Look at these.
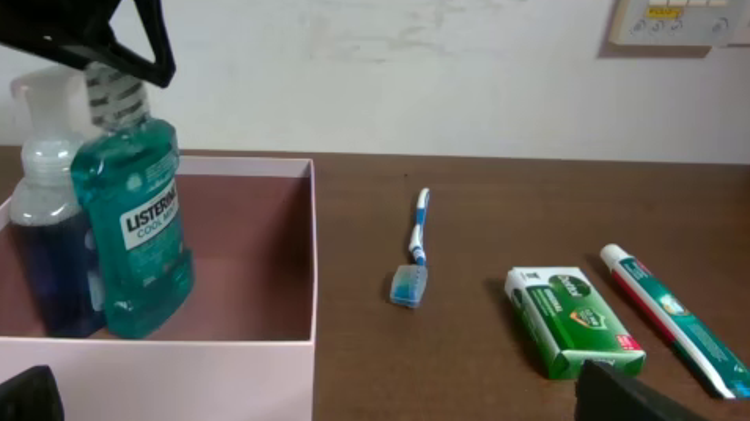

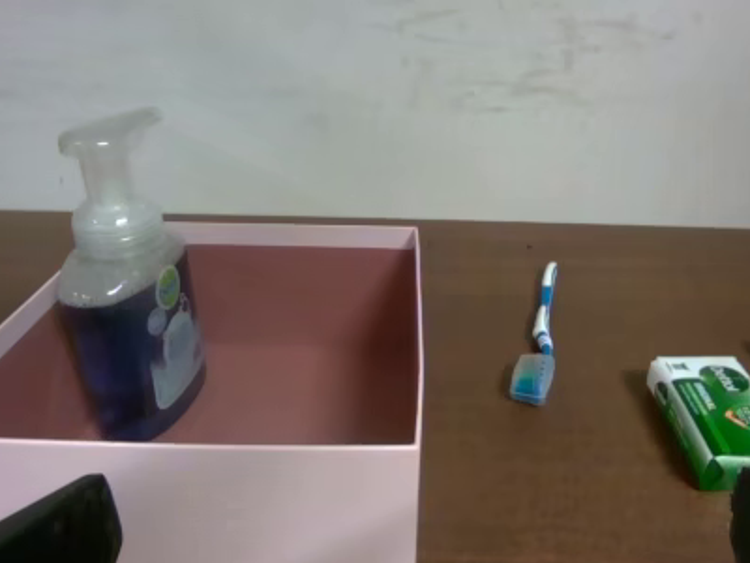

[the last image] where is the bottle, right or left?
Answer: left
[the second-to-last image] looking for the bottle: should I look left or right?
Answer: left
